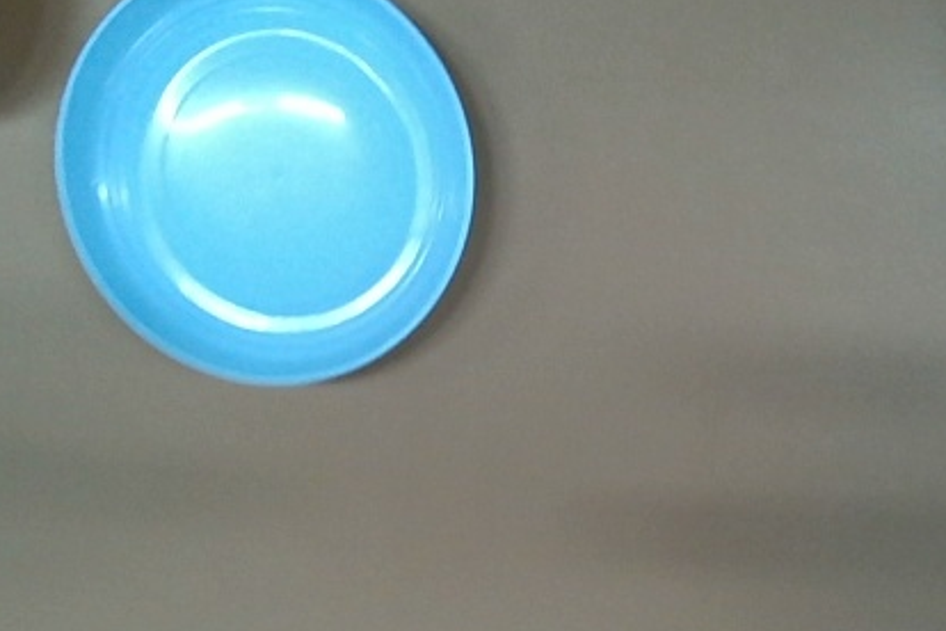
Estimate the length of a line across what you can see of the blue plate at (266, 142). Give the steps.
True size ≈ 19.7 cm
Edge pixels: (58, 168), (471, 168)
Apparent size = 471 − 58 = 413 px
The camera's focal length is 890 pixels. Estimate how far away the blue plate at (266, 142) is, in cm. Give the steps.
Distance from the camera = focal length × true size / apparent size = 890 × 19.7 / 413 = 42.5 cm
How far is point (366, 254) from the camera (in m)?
0.438
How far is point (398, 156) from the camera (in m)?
0.427
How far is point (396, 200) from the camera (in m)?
0.432
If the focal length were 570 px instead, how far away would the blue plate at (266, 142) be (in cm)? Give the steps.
Distance from the camera = focal length × true size / apparent size = 570 × 19.7 / 413 = 27.2 cm
